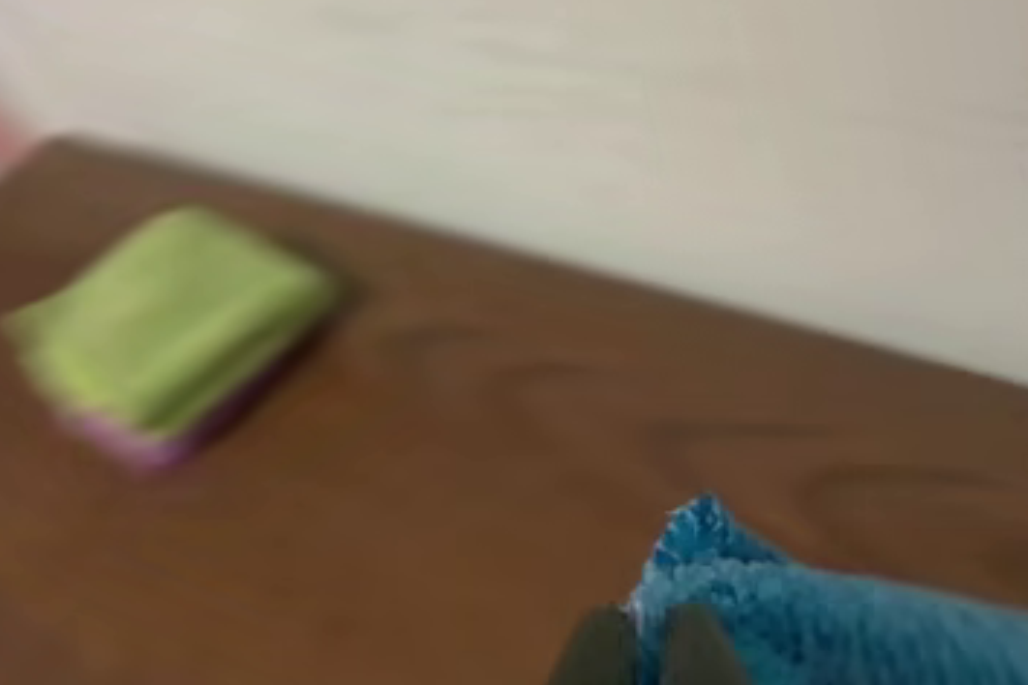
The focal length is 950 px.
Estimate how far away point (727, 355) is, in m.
0.573
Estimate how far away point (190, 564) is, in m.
0.544
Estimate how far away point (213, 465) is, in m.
0.591
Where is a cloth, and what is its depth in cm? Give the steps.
Location: (198, 303)
Endpoints: (55, 406), (279, 250)
Span in pixels = sqrt((279 - 55)^2 + (406 - 250)^2) = 273 px
Physical span ≈ 16.6 cm
Depth = focal length * physical span / span in pixels = 950 * 16.6 / 273 = 57.8 cm
